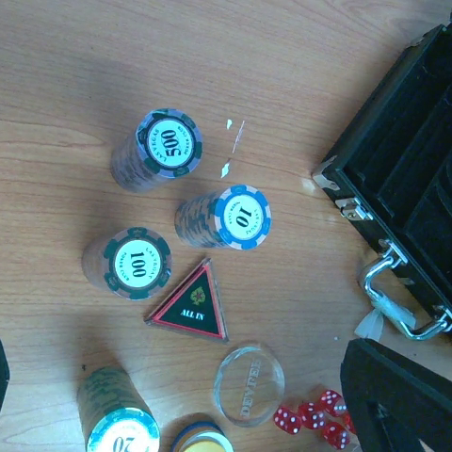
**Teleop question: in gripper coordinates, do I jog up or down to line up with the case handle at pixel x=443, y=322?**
Down

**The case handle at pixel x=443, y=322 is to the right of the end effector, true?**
Yes

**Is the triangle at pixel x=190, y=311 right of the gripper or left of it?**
Right

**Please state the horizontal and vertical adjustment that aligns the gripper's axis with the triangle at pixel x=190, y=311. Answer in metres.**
Right by 0.013m and down by 0.104m

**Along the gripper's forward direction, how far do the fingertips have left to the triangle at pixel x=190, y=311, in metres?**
About 0.156m

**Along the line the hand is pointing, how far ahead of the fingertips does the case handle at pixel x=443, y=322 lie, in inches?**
About 8.2in

